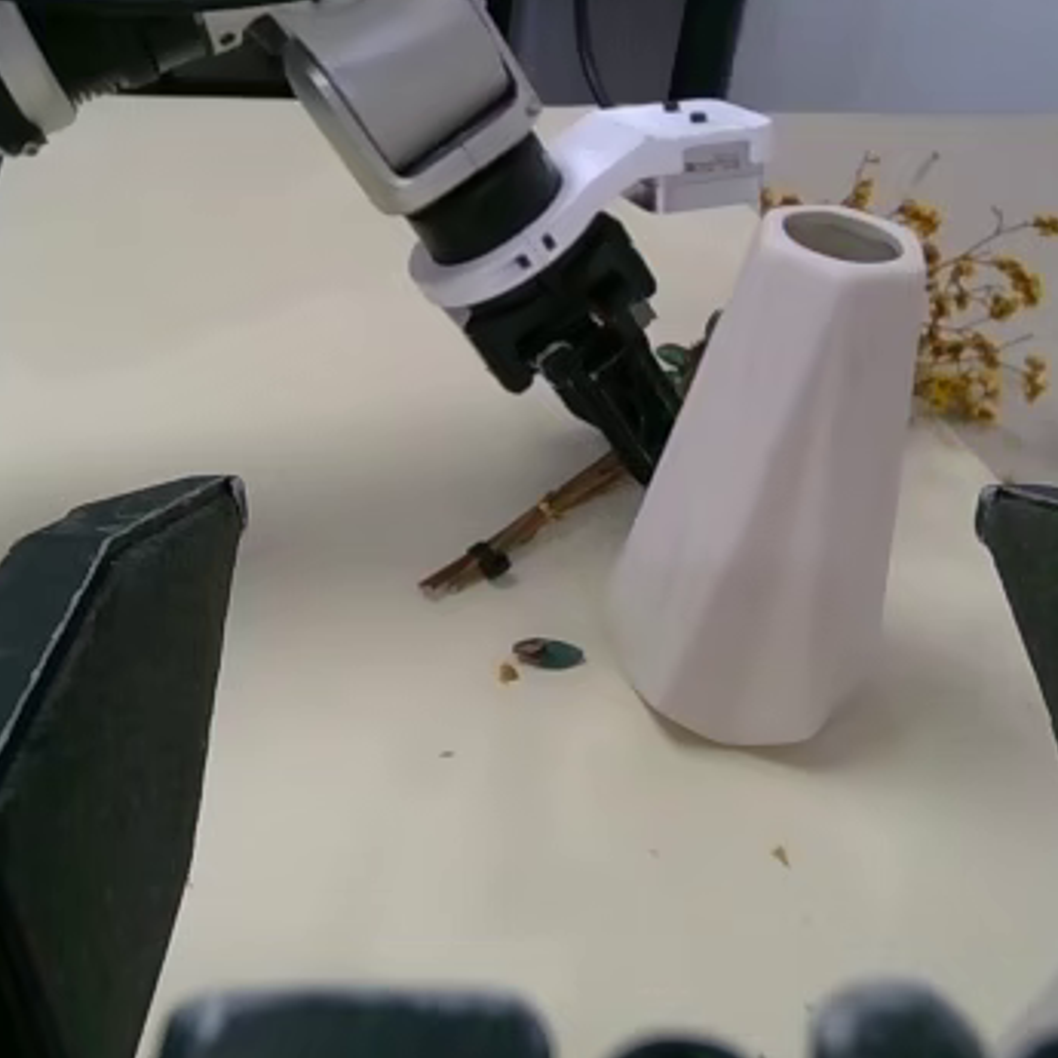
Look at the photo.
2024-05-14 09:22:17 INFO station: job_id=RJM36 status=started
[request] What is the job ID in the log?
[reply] The job ID is RJM36.
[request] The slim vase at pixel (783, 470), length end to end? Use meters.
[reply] roughly 0.148 meters
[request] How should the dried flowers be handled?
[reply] Hold them gently by the stems so the brittle blooms and leaves don't break off.
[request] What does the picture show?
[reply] A robot arm grips a bundle of dried stems with yellow flowers behind a pale vase on a light table, seen between the dark jaws of another gripper.
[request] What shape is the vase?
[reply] It is a tall, faceted form that tapers from a wide base to a narrower open top.
